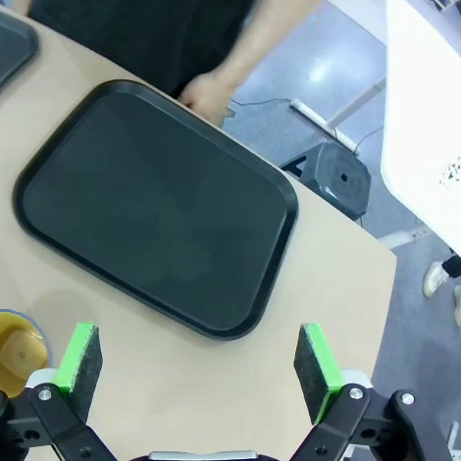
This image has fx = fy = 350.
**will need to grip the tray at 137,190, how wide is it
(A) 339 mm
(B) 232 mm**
(A) 339 mm

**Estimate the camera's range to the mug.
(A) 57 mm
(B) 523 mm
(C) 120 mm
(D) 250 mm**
(D) 250 mm

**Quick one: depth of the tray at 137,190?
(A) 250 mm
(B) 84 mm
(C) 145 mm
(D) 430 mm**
(D) 430 mm

